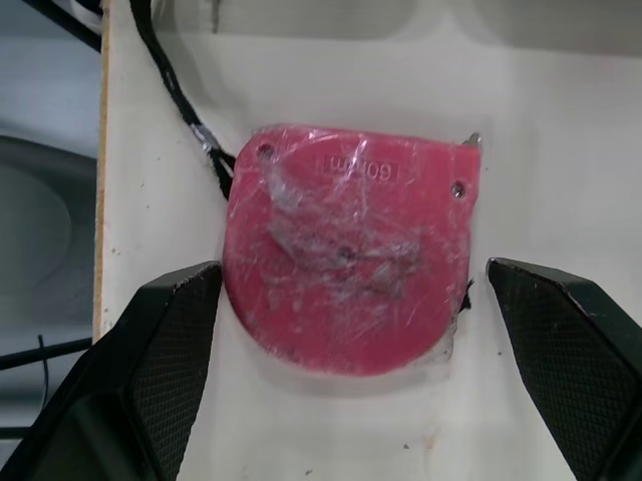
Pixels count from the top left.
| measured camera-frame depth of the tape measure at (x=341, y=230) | 8.7 cm. |
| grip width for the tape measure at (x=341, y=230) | 5.6 cm. |
